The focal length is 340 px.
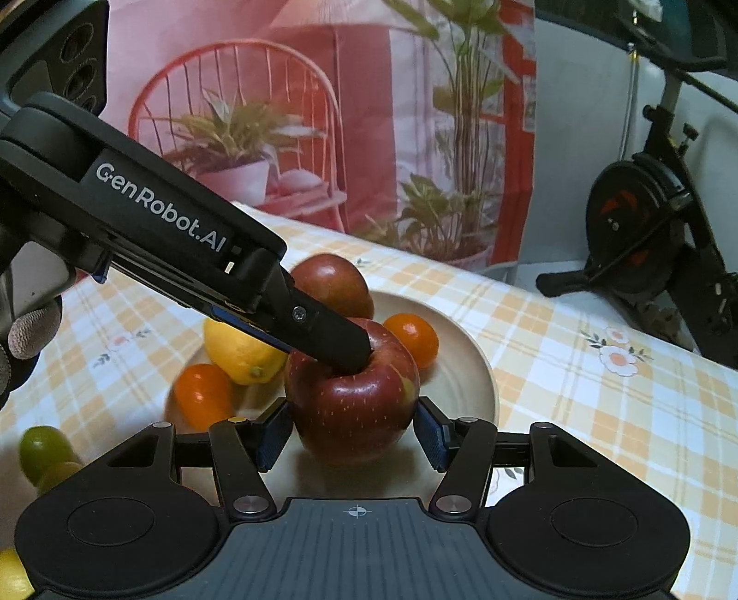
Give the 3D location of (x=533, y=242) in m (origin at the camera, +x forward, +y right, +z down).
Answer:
(1.220, 0.725, -0.326)

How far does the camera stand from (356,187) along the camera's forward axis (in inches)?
26.50

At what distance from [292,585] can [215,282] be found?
2.38 inches

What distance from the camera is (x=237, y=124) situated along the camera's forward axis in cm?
52.2

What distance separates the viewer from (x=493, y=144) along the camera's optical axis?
2.199ft

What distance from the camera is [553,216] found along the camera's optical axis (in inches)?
45.10

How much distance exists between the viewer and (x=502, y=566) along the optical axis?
0.132 ft

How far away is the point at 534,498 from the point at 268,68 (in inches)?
26.22

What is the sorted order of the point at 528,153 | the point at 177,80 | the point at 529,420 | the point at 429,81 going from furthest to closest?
the point at 528,153 > the point at 429,81 > the point at 177,80 > the point at 529,420

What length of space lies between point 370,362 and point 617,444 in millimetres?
174

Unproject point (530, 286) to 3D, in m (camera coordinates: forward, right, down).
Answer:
(1.123, 0.641, -0.132)

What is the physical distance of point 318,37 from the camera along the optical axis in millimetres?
458

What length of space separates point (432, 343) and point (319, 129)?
53.9 centimetres

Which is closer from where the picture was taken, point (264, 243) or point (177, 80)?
point (264, 243)

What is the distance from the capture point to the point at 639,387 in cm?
18.7

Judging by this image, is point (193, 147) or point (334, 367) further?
point (193, 147)

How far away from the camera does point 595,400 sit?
0.188 meters
